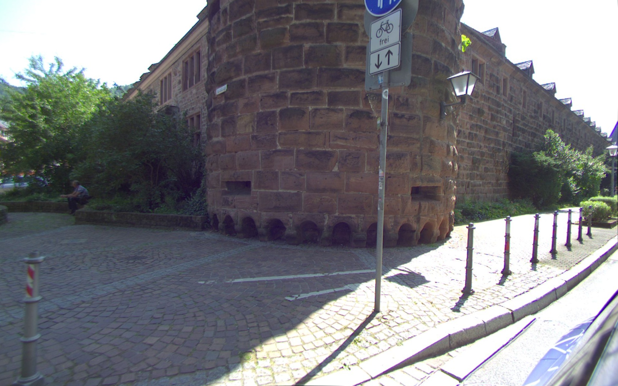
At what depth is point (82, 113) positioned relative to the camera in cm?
1558

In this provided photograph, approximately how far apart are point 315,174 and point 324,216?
87cm

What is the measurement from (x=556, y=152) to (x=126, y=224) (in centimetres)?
2422

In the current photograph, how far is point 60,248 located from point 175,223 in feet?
8.86

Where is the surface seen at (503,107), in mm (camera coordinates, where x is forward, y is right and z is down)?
(19365, 12069, -4777)

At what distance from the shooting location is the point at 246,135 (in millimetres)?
7267

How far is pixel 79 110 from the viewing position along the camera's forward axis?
51.2 ft

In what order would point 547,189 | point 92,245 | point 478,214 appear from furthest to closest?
1. point 547,189
2. point 478,214
3. point 92,245

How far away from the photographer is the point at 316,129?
6.66 metres

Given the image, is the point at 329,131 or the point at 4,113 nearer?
the point at 329,131

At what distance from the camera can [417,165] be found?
690 centimetres

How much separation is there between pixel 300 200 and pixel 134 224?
16.9 ft

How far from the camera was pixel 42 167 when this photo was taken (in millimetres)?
14556

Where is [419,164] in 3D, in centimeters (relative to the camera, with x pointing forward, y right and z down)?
(691, 248, -52)

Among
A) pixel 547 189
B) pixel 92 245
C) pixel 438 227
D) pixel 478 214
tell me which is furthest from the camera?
pixel 547 189

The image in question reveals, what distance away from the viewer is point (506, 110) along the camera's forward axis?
19.6 m

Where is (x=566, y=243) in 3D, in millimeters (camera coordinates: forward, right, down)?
(8107, 6636, 1320)

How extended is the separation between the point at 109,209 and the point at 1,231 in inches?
102

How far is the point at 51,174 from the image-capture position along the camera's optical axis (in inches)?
584

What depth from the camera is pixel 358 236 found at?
6.63 meters

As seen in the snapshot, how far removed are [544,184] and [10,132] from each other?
28818 mm

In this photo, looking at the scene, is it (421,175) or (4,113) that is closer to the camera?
(421,175)

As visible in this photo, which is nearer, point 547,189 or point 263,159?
point 263,159
